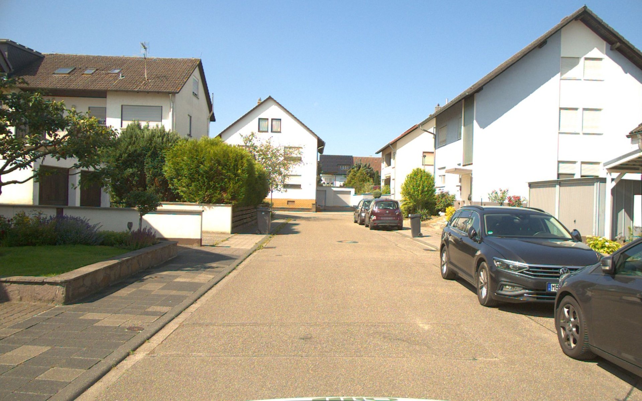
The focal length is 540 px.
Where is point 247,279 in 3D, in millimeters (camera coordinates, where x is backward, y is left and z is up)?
(-10294, 1505, -1492)

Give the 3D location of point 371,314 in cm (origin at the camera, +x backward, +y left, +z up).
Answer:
(-725, -60, -150)

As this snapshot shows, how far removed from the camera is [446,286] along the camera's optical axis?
9861mm

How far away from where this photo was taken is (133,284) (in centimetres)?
910

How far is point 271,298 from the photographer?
8.35 metres

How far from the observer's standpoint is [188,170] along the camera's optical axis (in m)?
21.6

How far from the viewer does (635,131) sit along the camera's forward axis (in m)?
14.5

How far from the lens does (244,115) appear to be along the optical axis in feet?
184

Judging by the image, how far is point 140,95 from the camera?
32.8 meters

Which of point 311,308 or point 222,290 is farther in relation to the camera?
point 222,290

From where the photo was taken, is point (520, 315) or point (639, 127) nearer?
point (520, 315)

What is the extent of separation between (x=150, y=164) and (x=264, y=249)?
8760mm

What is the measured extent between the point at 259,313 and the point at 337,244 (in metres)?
11.1

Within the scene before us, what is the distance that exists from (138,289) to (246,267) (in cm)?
375

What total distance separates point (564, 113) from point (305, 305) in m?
26.6

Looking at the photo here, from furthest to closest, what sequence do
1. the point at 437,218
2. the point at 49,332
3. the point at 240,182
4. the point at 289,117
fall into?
the point at 289,117 → the point at 437,218 → the point at 240,182 → the point at 49,332

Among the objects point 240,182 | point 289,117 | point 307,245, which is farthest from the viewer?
point 289,117

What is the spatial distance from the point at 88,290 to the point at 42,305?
0.78 m

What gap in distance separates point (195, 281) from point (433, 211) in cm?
2626

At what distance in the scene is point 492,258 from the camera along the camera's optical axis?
26.2 feet

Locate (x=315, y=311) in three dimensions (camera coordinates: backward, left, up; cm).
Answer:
(-742, 15, -149)

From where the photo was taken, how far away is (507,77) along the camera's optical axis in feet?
97.2
